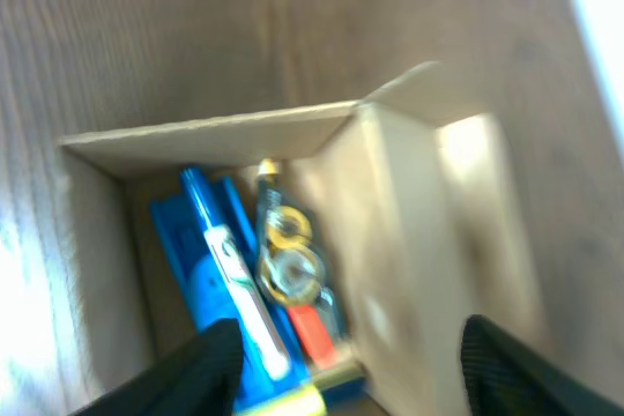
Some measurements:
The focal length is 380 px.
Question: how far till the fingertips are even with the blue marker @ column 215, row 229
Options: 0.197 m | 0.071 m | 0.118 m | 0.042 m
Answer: 0.118 m

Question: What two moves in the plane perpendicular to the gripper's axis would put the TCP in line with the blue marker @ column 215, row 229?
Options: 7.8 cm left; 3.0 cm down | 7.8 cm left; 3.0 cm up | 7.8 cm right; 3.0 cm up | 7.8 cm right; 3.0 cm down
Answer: 7.8 cm left; 3.0 cm down

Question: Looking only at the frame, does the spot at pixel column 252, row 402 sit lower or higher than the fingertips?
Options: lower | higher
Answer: lower

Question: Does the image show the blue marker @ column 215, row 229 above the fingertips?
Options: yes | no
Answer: yes

